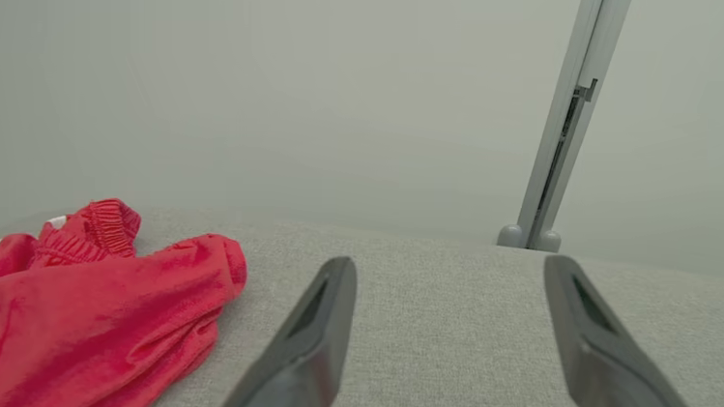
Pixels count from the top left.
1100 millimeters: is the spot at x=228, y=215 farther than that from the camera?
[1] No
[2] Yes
1
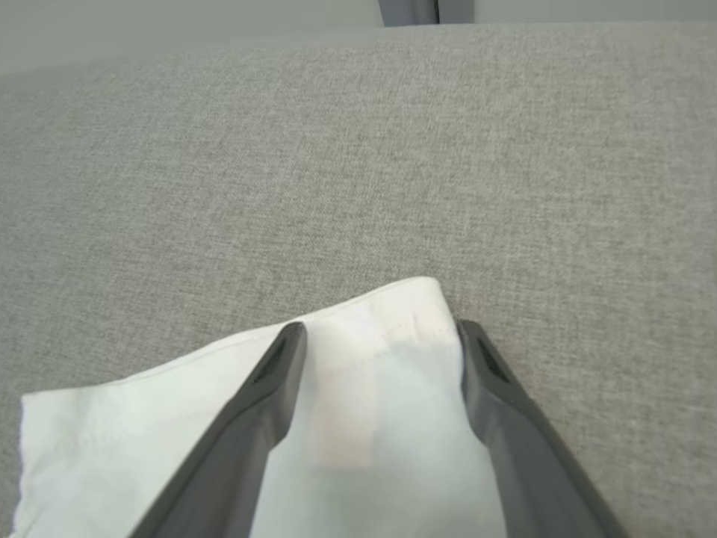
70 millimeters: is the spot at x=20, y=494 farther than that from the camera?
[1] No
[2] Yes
2
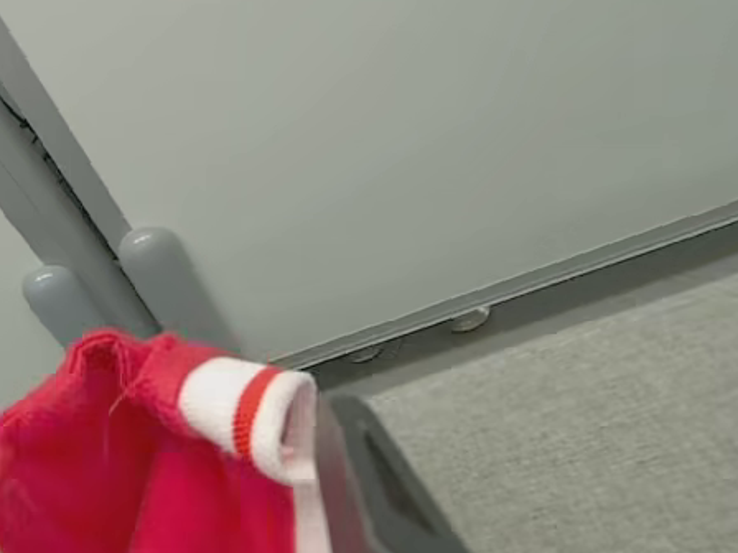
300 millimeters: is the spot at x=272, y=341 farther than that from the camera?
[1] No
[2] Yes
2
